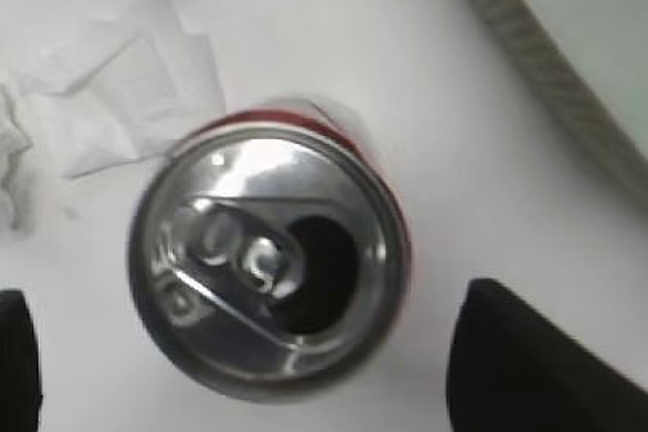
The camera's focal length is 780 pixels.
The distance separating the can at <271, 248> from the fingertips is 29 millimetres.
